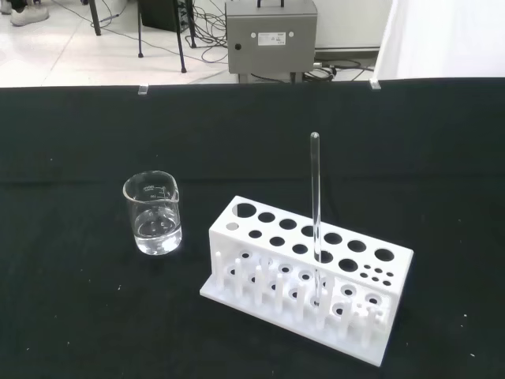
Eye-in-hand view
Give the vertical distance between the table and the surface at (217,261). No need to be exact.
6 cm
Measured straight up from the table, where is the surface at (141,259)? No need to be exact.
0 cm
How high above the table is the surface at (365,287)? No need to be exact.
9 cm
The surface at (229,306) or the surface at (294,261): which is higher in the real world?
the surface at (294,261)
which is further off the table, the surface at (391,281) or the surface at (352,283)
the surface at (391,281)
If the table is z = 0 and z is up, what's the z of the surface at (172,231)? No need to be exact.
3 cm
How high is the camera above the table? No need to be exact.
49 cm
